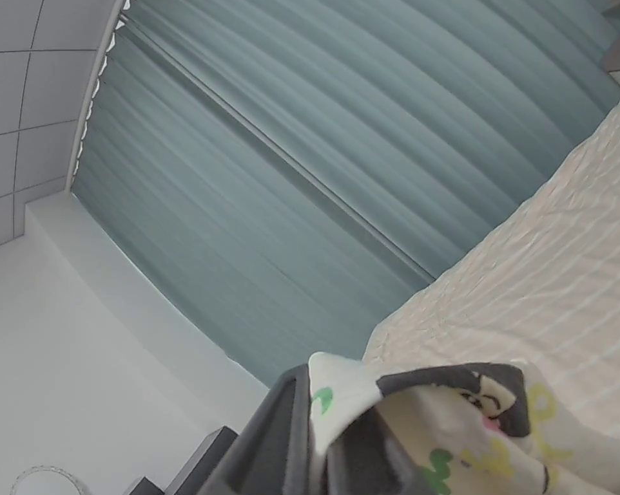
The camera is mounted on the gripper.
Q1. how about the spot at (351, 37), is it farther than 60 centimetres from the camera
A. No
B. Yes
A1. B.

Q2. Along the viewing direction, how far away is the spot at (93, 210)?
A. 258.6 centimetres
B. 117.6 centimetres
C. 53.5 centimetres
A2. A.

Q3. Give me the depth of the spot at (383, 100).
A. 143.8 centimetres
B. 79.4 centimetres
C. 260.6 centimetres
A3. A.

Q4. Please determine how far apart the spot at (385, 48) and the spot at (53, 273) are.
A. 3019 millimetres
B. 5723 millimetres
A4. A.

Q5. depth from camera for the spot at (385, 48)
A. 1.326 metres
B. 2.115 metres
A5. A.

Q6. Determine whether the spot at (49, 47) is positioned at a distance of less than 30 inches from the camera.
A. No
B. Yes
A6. A.

